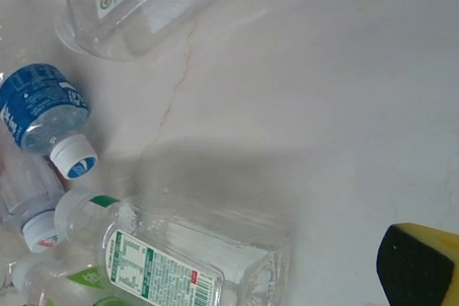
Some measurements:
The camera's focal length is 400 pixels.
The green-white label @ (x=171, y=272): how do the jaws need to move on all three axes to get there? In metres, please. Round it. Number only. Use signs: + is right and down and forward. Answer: -0.01, 0.10, 0.07
